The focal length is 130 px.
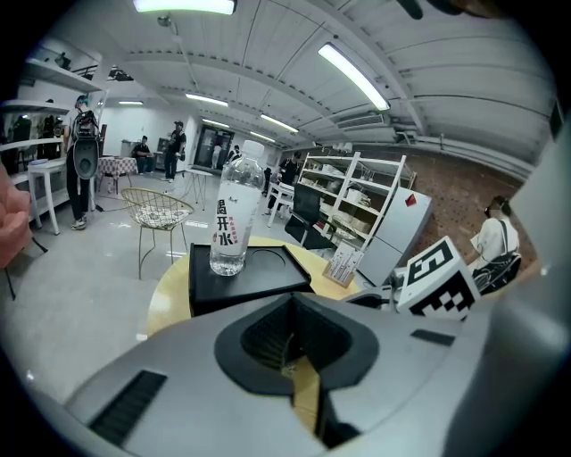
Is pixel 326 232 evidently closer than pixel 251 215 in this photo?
No

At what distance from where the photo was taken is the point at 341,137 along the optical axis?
3.575 metres

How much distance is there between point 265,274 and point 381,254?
217.8 cm

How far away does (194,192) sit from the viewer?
2.721 metres

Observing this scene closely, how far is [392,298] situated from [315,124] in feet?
15.344

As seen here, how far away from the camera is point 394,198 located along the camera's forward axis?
1.721 meters

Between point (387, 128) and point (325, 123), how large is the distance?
1.891m

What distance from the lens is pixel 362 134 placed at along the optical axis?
99.98 inches

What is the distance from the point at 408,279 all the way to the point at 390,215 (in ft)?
7.256

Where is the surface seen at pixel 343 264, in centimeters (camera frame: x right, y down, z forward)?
(19.6, 13.2, 44.5)

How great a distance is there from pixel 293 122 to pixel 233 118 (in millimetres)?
2707

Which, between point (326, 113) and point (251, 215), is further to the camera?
point (326, 113)

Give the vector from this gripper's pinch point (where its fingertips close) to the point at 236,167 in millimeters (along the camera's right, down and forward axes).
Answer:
(-79, -138, 65)

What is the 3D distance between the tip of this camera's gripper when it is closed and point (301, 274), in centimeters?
20.8

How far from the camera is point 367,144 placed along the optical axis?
9.025 ft

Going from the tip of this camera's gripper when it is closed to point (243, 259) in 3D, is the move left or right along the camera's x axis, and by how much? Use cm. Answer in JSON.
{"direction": "left", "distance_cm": 9.1}

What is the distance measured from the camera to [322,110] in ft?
8.316

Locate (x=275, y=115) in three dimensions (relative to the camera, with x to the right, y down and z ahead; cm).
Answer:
(-40.5, -375.9, 376.2)

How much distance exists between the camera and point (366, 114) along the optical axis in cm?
199.5

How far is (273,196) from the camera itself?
3115mm

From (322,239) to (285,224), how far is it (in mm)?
1504

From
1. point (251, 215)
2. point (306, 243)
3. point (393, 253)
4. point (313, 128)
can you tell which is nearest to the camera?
point (251, 215)

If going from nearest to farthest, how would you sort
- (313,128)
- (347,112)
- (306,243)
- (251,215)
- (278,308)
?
1. (278,308)
2. (251,215)
3. (306,243)
4. (347,112)
5. (313,128)

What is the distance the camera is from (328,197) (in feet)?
11.753

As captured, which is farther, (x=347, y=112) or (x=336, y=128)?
(x=336, y=128)

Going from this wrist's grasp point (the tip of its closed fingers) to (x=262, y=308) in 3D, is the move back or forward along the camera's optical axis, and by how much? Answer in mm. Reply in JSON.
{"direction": "back", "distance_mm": 32}

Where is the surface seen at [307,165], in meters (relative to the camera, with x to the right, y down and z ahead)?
(0.666, -2.049, 4.218)
